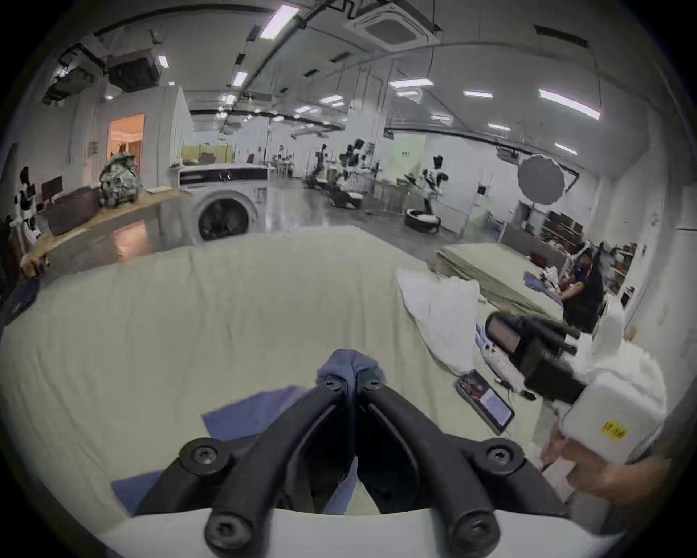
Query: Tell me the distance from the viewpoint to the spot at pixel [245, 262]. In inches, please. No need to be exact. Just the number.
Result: 24
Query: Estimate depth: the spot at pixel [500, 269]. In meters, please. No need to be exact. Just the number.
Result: 1.48
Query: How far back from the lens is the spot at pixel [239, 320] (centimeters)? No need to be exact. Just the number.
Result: 41
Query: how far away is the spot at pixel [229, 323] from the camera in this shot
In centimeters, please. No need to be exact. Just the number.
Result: 40
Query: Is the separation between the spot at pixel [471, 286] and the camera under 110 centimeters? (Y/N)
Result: Y.
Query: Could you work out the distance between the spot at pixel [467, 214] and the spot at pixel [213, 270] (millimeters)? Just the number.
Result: 4942
